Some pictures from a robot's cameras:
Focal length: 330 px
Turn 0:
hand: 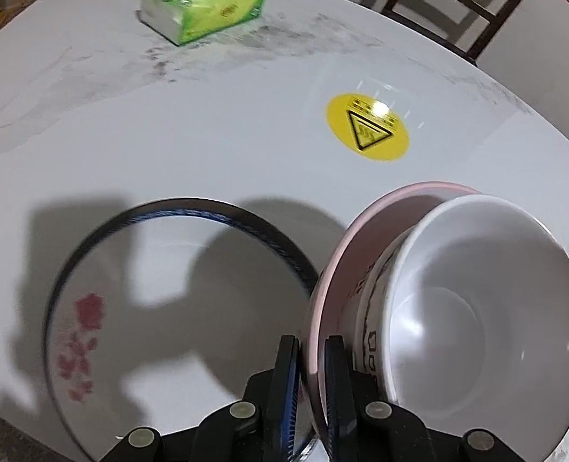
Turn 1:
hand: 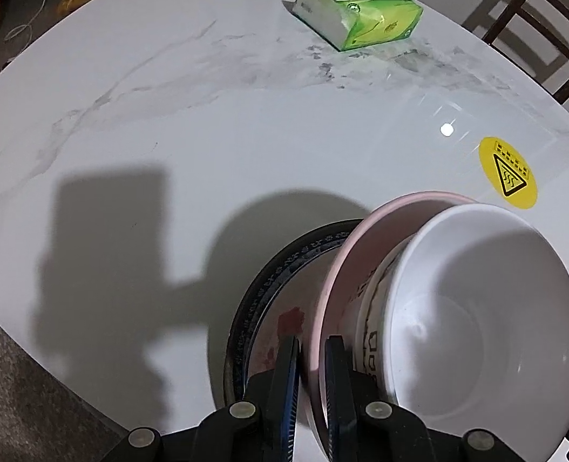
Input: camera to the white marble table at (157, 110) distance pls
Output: Around 0.264 m.
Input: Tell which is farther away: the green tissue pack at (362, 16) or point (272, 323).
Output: The green tissue pack at (362, 16) is more distant.
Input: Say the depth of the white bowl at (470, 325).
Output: Its depth is about 0.144 m.
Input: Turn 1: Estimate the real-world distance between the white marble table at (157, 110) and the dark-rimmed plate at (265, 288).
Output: About 0.191 m.
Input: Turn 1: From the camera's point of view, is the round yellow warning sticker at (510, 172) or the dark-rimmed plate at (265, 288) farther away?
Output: The round yellow warning sticker.
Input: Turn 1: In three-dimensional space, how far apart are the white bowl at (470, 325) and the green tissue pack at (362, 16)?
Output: Estimated: 0.326 m.
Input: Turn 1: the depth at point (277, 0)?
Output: Maybe 0.369 m.
